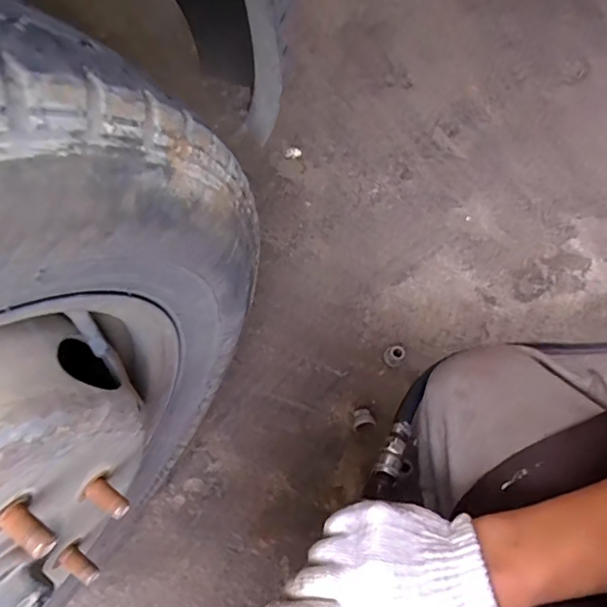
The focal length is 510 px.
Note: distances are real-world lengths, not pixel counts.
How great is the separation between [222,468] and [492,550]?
0.422m

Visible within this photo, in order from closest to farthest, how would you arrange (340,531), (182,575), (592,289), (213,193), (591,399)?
(213,193) < (340,531) < (591,399) < (182,575) < (592,289)

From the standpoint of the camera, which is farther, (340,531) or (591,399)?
(591,399)

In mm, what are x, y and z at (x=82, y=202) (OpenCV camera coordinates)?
(-85, -39, 198)

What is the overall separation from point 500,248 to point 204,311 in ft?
2.101

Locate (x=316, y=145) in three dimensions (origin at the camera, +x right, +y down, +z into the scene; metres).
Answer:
(0.023, -0.291, 0.948)

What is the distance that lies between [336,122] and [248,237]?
705 mm

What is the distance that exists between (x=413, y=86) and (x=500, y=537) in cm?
91.0

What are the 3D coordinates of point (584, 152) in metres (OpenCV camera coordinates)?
(0.533, -0.285, 0.975)

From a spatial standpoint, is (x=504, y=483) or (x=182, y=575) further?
(x=182, y=575)

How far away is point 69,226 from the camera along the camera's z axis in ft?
0.649

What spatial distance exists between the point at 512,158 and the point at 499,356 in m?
0.627

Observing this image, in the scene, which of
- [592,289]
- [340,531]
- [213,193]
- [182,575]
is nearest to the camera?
[213,193]

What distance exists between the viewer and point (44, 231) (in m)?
0.189

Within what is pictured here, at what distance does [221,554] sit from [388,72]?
3.041 ft

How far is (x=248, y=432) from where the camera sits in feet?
2.333

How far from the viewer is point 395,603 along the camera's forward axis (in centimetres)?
30.7

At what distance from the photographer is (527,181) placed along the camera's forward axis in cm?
92.6

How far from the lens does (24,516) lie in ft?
0.875

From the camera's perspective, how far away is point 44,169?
0.177 metres

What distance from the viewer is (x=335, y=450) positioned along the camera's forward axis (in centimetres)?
70.2

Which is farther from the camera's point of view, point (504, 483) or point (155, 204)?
point (504, 483)

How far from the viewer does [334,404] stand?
2.426ft
